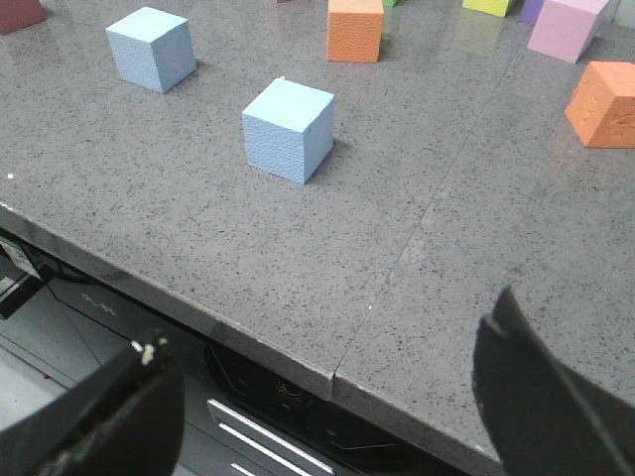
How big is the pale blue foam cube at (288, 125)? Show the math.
Physical size ≈ 8.2 cm
Endpoints: (274, 173), (301, 84)
Size in pixels = √((301 - 274)² + (173 - 84)²) = 93 px
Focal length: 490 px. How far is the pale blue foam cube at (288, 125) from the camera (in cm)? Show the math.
Distance = focal length · physical size / size in pixels = 490 · 8.2 / 93 = 43.2 cm
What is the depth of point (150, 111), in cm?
50.9
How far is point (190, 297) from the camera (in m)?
0.36
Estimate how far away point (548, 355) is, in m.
0.09
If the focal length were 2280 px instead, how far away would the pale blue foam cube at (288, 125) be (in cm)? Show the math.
Distance = focal length · physical size / size in pixels = 2280 · 8.2 / 93 = 201.0 cm
